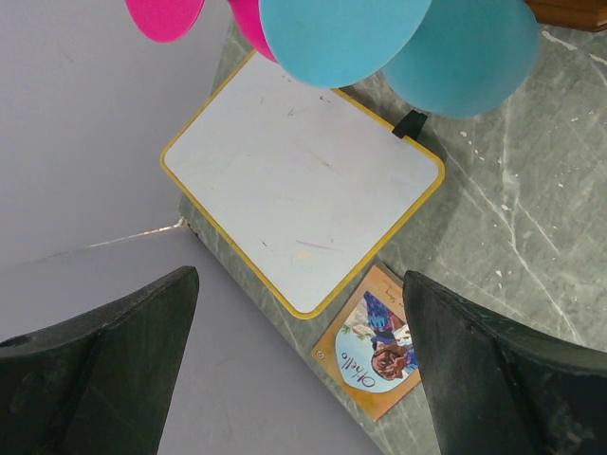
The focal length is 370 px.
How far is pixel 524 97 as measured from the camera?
1.078ft

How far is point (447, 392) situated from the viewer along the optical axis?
0.337 ft

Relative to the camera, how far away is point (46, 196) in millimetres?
526

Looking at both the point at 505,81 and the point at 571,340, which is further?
the point at 571,340

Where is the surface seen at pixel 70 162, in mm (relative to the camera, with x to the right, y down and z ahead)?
(-327, -95, 519)

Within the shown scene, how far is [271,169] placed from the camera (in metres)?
0.423

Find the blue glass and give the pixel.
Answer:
(455,57)

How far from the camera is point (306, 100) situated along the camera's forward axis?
432 millimetres

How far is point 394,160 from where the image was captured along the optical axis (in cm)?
37.7

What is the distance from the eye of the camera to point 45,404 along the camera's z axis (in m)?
0.061

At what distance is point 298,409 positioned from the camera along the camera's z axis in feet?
1.828

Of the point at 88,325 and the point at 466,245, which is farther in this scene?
the point at 466,245

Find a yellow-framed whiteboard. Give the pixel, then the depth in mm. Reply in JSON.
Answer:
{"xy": [303, 180], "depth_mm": 406}

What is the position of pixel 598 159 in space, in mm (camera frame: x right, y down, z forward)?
(246, -58, 305)

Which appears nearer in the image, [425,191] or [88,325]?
[88,325]

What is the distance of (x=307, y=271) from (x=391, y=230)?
9.2 cm

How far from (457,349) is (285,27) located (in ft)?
0.437

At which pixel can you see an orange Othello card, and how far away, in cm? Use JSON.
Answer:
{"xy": [375, 350], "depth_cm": 48.2}

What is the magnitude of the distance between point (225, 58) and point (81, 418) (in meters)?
0.582

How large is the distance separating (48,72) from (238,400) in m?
0.487
